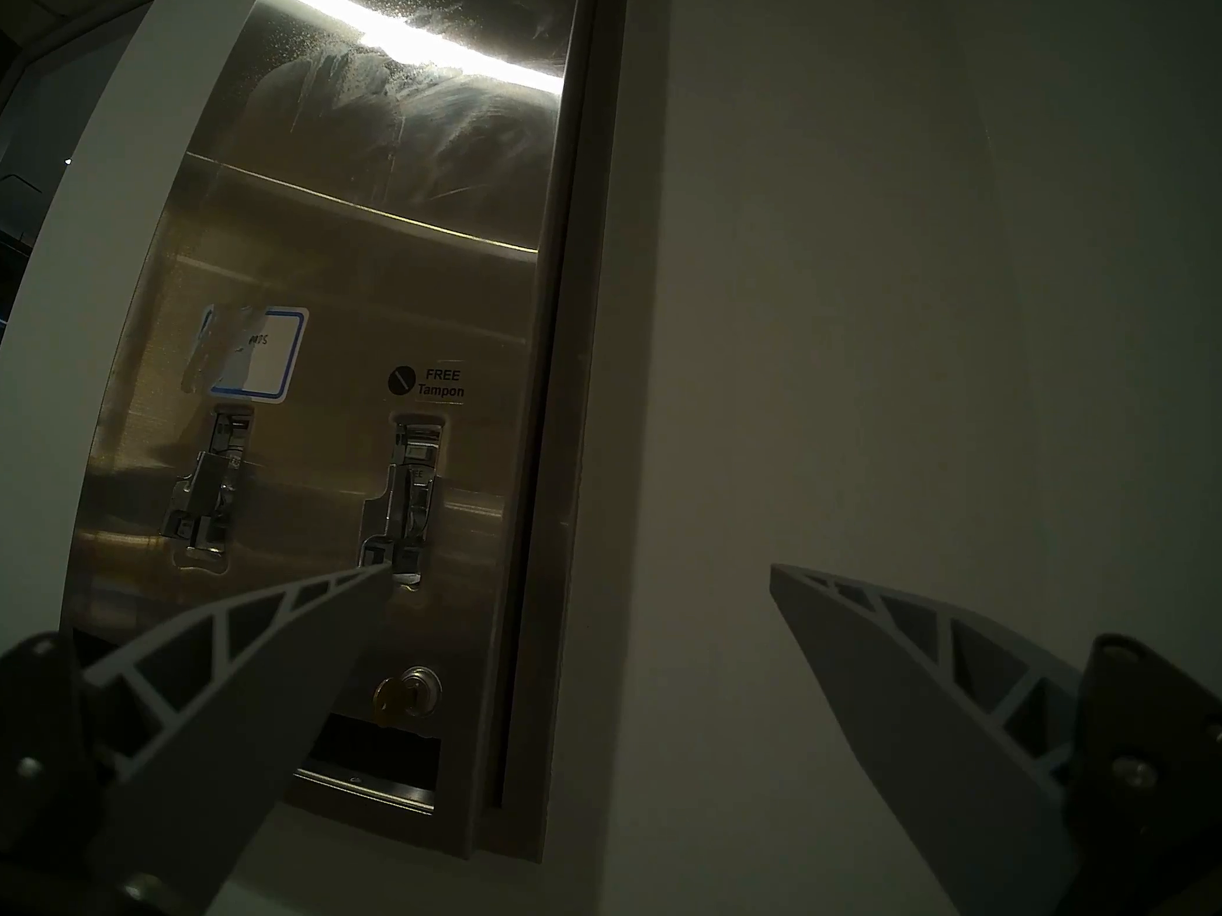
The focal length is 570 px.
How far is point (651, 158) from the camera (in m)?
0.370
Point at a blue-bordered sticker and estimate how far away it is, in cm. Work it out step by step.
Pixel: (256, 370)
Opposite edges: (245, 398), (277, 307)
Apparent size = √((277 - 245)² + (398 - 307)²) = 96 px
Physical size ≈ 5.8 cm
Depth = focal length · physical size / apparent size = 570 · 5.8 / 96 = 34.4 cm
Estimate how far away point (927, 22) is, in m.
0.364
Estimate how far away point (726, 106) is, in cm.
37.1
